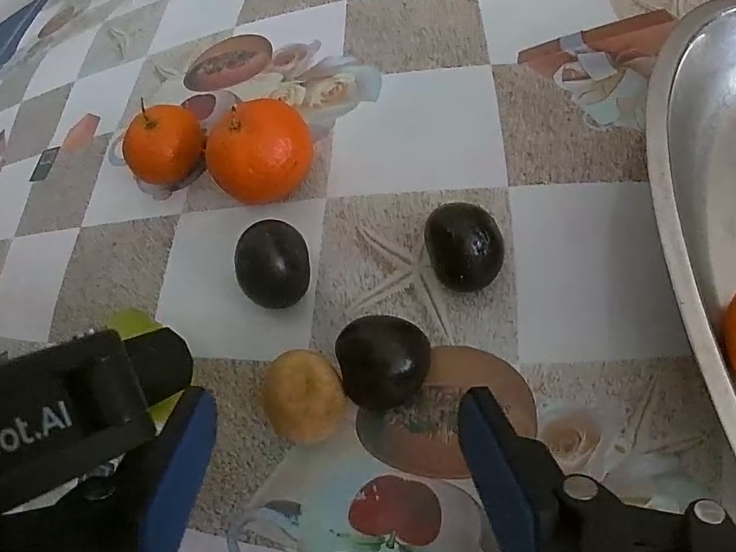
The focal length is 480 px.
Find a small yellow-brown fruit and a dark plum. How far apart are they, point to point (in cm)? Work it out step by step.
Small yellow-brown fruit: at (305, 394), depth ≈ 12.7 cm
Dark plum: at (382, 361), depth ≈ 12.8 cm
Offset across the image ≈ 2.3 cm
Depth offset = 12.8 - 12.7 = 0.1 cm
Total distance = √(offset across the image² + depth offset²) = √(2.3² + 0.1²) = 2.3 cm
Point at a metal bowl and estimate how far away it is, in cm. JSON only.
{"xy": [722, 176], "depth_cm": 12.6}
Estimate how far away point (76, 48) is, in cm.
30.5
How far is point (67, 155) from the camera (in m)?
0.251
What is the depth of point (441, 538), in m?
0.118
